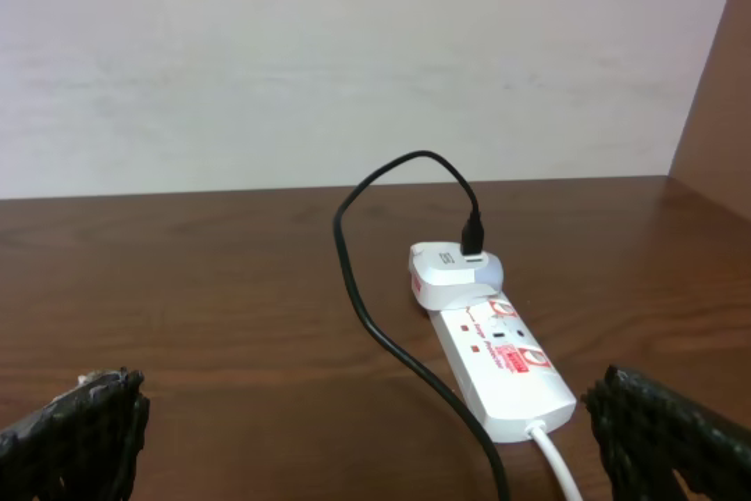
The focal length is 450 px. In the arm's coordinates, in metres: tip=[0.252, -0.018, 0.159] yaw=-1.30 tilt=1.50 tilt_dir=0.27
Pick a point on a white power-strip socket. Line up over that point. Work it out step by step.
White power-strip socket: pixel (518, 394)
Spot straight below the gripper: below the image
Error right in the image ~ 0.094 m
Error up in the image ~ 0.135 m
Image right, in the arm's axes = (cos(yaw), sin(yaw)) = (cos(-1.30), sin(-1.30)) = (0.267, -0.964)
Image up, in the arm's axes = (-sin(yaw), cos(yaw)) = (0.964, 0.267)
Move = error right * image right + error up * image up = 0.094 * (0.267, -0.964) + 0.135 * (0.964, 0.267) = (0.155, -0.055) m
Goal = tip + move = (0.252, -0.018) + (0.155, -0.055) = (0.407, -0.073) m
Distance to move = sqrt(0.155**2 + (-0.055)**2) = 0.164 m
Lined up before the move (within 0.02 m)? 0.164 >= 0.02, so no
